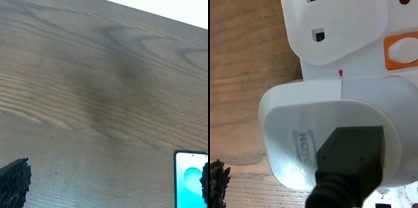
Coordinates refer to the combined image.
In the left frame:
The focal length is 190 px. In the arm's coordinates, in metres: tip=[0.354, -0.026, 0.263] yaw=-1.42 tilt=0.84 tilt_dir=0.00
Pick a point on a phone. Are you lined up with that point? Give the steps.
Phone: at (190, 180)
Where the gripper would land if lowered vertically: (91, 174)
Offset right in the image ≈ 0.191 m
Offset up in the image ≈ -0.009 m
Image right, in the arm's axes = (cos(yaw), sin(yaw)) = (cos(-1.42), sin(-1.42)) = (0.150, -0.989)
Image up, in the arm's axes = (-sin(yaw), cos(yaw)) = (0.989, 0.150)
Move = offset right × image right + offset up × image up = 0.191 × (0.150, -0.989) + (-0.009) × (0.989, 0.150) = (0.020, -0.190) m
Target = tip + move = (0.354, -0.026) + (0.020, -0.190) = (0.374, -0.216) m
Distance to move = √(0.020² + (-0.190)²) = 0.191 m
Lined up (within 0.02 m)? 0.191 ≥ 0.02, so no
